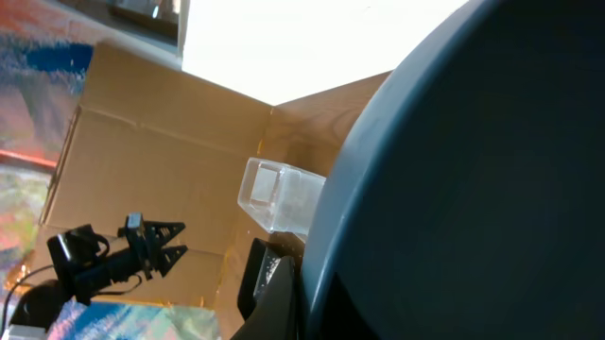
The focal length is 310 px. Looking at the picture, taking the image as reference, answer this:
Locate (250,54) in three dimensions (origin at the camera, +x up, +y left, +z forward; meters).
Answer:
(0.263, 0.114, 0.703)

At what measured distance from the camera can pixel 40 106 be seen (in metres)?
0.92

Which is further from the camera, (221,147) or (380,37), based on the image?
(221,147)

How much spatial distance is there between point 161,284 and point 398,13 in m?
1.10

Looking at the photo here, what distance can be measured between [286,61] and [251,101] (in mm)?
501

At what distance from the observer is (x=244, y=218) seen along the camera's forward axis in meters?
1.10

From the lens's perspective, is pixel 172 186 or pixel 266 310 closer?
pixel 266 310

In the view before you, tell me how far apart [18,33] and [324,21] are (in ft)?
3.18

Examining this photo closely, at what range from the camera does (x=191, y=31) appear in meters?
0.69

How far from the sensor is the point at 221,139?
1.12m

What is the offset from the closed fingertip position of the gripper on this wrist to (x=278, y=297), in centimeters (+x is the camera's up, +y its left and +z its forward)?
(0.6, 0.5, -2.6)

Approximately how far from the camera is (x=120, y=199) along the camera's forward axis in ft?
3.26

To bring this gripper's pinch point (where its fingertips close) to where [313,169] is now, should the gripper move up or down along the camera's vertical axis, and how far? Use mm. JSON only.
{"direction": "up", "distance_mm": 33}

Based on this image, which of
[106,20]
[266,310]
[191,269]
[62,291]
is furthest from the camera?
[191,269]

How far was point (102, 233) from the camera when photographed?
3.212 ft

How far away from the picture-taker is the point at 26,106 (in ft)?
2.98

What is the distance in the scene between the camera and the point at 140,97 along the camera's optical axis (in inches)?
39.19

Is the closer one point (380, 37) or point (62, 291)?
point (380, 37)

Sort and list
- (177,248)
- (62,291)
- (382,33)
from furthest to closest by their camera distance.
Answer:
(177,248) → (62,291) → (382,33)

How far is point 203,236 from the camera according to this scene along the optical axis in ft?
3.66

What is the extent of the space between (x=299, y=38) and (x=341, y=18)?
0.407ft

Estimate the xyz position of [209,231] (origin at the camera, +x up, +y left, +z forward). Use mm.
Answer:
(-231, 331, 1123)

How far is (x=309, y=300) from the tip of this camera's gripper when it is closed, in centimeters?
2.9

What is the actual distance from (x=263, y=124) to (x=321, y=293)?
114.1 centimetres

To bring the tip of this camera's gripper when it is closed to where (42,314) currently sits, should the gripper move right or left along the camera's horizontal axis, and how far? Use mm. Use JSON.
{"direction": "left", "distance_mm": 425}

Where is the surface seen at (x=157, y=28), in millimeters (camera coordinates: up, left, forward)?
(430, 436, 934)

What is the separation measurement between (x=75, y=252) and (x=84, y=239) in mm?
26
